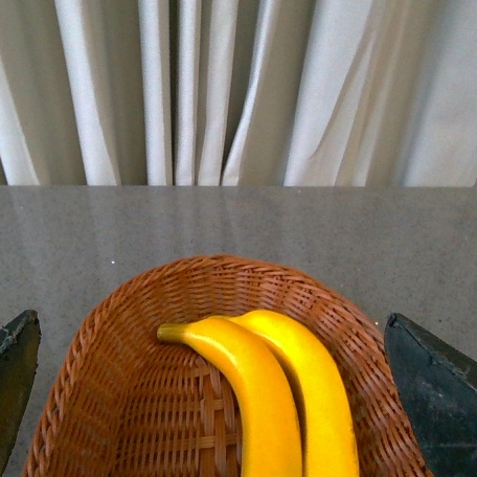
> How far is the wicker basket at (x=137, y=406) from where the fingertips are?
255 mm.
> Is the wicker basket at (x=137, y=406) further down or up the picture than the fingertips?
Down.
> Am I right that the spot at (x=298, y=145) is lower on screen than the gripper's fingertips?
No.
